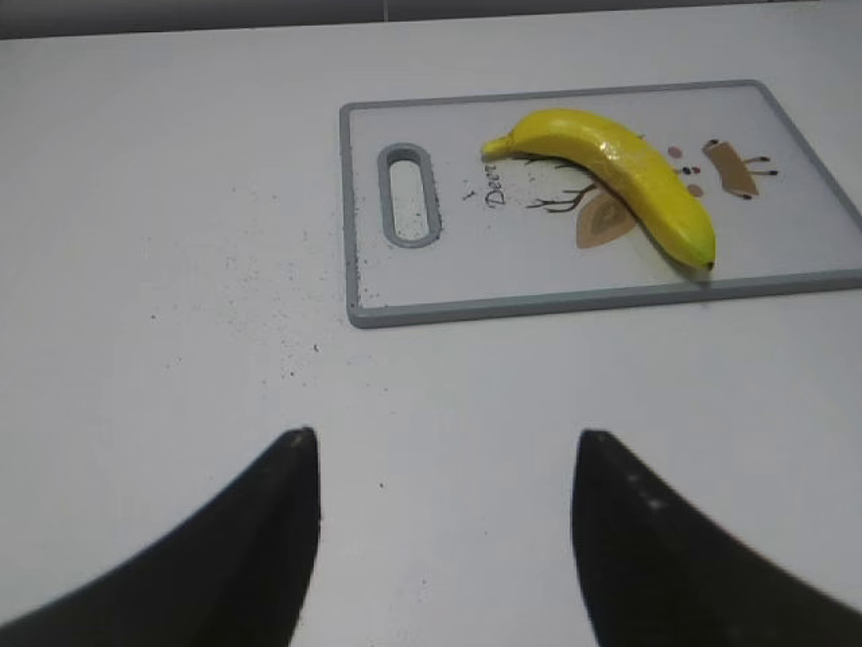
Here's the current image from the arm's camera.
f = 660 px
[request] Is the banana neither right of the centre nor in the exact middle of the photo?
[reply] no
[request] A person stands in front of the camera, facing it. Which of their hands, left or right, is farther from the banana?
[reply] right
